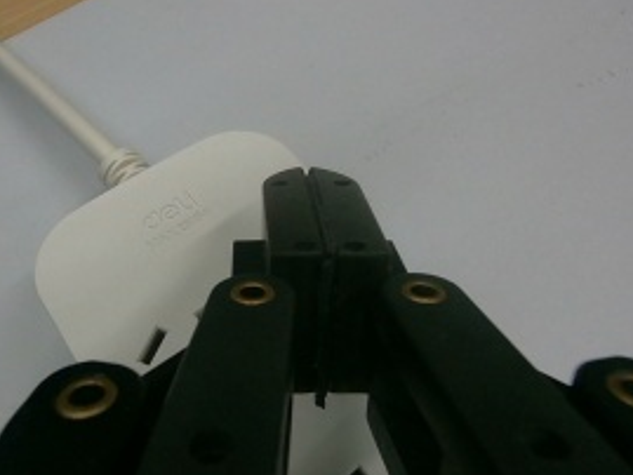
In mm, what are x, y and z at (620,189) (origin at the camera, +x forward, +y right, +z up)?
(171, 96, 15)

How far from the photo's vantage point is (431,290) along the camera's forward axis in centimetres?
8.0

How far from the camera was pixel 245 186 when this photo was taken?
121 mm

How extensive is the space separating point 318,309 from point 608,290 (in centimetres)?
10.7

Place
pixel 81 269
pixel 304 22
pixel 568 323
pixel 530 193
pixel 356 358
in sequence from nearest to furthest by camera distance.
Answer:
pixel 356 358
pixel 81 269
pixel 568 323
pixel 530 193
pixel 304 22

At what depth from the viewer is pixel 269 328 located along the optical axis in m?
0.068

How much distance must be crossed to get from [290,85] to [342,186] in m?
0.090

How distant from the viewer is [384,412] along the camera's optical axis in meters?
0.079

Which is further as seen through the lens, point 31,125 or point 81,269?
point 31,125

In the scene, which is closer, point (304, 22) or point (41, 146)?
point (41, 146)

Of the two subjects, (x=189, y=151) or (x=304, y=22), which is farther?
(x=304, y=22)

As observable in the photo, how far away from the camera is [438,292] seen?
0.259 feet

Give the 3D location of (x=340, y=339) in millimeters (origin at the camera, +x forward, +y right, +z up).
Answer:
(85, 4, -17)

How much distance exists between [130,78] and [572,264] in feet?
0.510

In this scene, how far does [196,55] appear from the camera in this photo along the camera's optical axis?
184mm

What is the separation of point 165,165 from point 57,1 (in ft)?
0.499

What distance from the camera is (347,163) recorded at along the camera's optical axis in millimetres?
166

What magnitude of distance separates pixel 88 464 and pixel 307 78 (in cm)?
15.6

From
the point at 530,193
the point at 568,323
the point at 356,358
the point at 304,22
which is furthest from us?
the point at 304,22

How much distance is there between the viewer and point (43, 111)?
165 mm

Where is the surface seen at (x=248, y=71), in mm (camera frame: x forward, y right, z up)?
(182, -25, 60)

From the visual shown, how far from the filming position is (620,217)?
0.165m

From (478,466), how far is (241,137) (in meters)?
0.097
